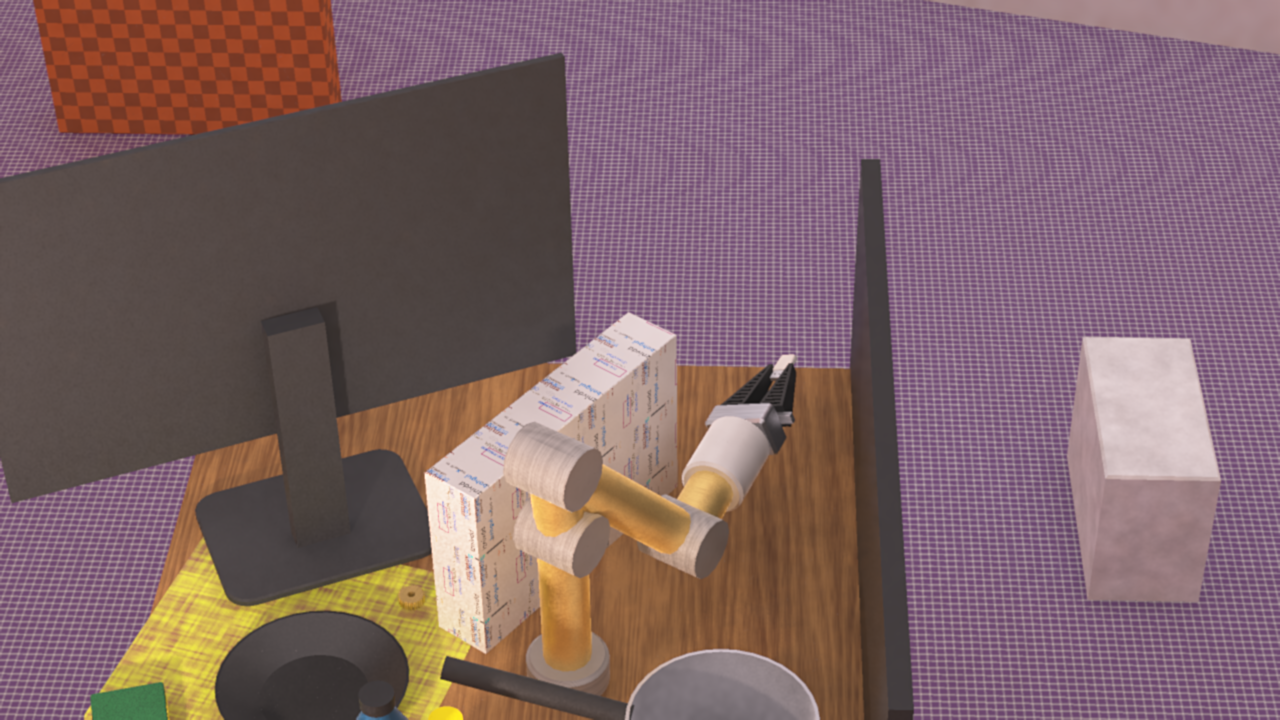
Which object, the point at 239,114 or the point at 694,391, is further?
the point at 239,114

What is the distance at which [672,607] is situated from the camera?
232.7 centimetres

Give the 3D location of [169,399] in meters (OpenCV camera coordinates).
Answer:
(-0.443, 0.037, 2.248)

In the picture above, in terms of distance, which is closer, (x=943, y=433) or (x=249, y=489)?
(x=249, y=489)

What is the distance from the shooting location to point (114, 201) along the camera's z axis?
209.7 centimetres

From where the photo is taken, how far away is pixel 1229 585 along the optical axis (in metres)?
3.522

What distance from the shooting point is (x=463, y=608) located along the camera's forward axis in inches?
89.14

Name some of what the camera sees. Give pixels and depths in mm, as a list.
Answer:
- box (484,509): 2176 mm
- monitor (286,306): 2236 mm

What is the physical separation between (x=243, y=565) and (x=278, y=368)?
0.238m

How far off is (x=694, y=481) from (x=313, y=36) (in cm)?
228.1

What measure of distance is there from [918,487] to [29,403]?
1812mm

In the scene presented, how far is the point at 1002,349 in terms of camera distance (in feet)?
12.989

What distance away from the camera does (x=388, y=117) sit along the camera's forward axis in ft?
7.070

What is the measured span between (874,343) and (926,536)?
144.2 cm

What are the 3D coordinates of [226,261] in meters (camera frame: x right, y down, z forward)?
(-0.378, -0.090, 2.180)

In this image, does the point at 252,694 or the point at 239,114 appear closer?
the point at 252,694

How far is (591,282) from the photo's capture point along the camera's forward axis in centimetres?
411.7

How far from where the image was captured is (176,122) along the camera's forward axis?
176.02 inches
